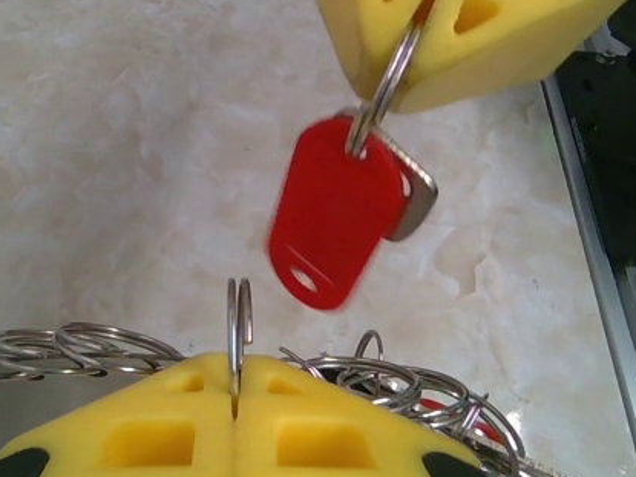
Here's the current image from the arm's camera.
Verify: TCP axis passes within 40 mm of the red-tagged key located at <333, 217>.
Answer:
yes
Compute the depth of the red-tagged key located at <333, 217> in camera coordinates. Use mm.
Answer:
104 mm
